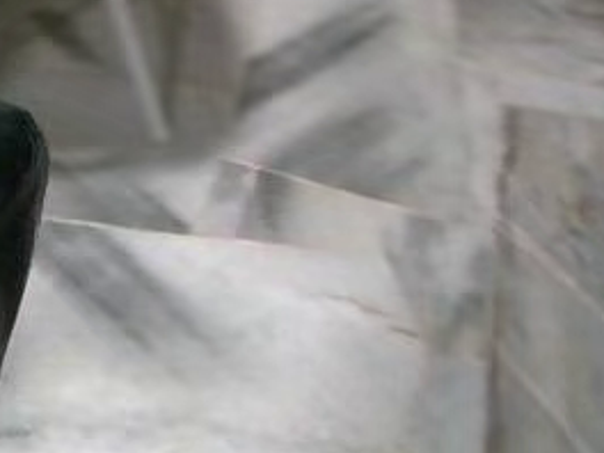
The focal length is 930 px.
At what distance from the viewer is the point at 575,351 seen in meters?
1.06

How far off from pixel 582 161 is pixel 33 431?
2.536 ft

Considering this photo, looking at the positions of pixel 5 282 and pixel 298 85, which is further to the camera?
pixel 298 85

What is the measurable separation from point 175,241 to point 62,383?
0.21 meters

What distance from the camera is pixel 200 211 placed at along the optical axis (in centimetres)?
112.9

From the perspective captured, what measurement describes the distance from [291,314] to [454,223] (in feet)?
0.82

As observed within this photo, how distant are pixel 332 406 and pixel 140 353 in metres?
0.21

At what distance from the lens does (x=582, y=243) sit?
1.16 meters

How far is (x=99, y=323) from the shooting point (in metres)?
1.01

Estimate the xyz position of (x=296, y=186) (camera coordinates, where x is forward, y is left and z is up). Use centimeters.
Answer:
(117.5, 0.9, 5.2)

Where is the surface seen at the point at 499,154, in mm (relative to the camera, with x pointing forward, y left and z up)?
(1253, -264, 98)

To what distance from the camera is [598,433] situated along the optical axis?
3.262ft

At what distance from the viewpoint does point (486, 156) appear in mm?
1247

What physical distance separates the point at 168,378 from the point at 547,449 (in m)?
0.39

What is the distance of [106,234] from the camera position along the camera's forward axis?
3.581ft

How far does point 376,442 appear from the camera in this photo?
96.2 cm

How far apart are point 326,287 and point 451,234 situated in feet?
0.59

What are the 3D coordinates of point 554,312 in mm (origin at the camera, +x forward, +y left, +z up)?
(1086, -285, -94)

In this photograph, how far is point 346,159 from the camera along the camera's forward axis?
1215mm
